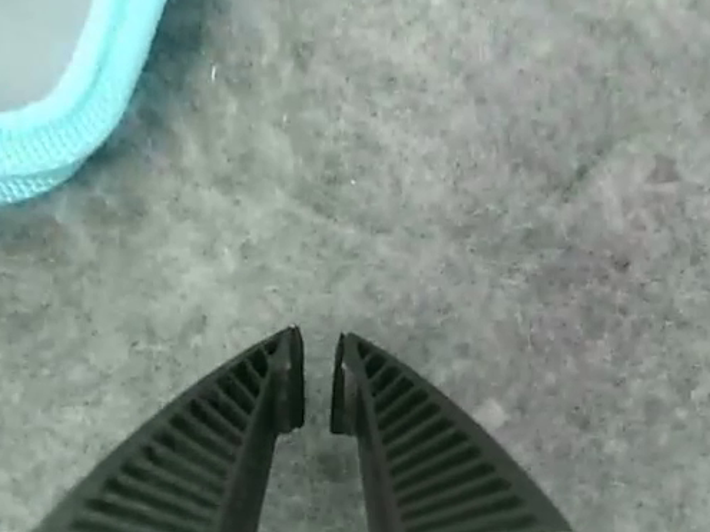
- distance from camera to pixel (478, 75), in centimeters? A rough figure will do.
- 15 centimeters
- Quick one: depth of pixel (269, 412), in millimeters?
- 112 millimeters
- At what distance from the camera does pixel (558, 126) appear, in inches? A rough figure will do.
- 6 inches
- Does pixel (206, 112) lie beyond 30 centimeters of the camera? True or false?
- False
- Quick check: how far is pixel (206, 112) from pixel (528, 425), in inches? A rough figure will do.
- 4 inches
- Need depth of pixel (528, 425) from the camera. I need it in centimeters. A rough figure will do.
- 14 centimeters
